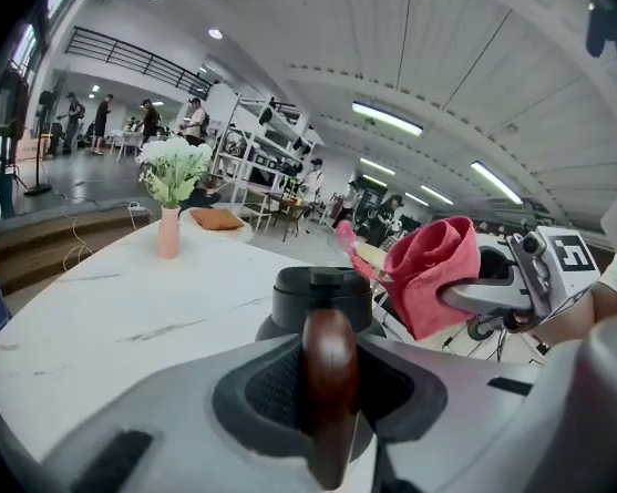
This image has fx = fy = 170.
1. What depth would a depth sensor at the camera report for the surface at (439,152) (mm)?
2706
2. How far is the bunched cloth at (436,275) from where the picture was taken (mm)?
102
3. Which is farther from the spot the photo was taken from, the surface at (207,353) or the surface at (317,397)?
surface at (207,353)
4. Tell me which of the surface at (436,126) and the surface at (250,311) sits nearer to the lens.
surface at (250,311)
